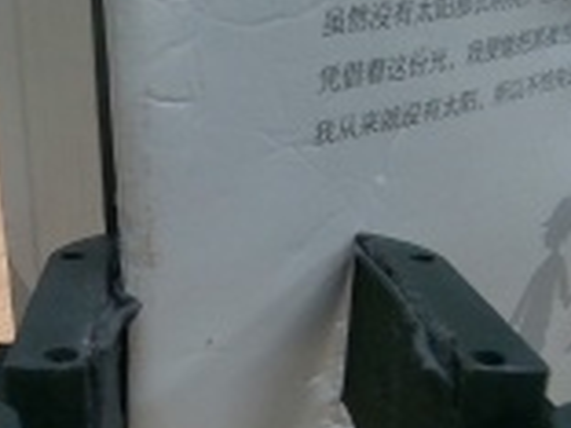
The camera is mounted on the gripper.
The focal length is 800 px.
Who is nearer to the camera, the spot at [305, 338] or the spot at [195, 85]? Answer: The spot at [195, 85] is the nearer one.
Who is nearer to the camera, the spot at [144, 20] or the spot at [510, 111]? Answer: The spot at [144, 20] is the nearer one.
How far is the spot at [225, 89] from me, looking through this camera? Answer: I'd estimate 8 cm.
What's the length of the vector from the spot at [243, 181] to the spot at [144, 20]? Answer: Close to 2 cm.
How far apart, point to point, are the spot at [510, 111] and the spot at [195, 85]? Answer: They're about 5 cm apart.
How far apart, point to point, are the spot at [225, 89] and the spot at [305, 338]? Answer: It comes to 4 cm.
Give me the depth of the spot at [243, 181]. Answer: Roughly 9 cm.
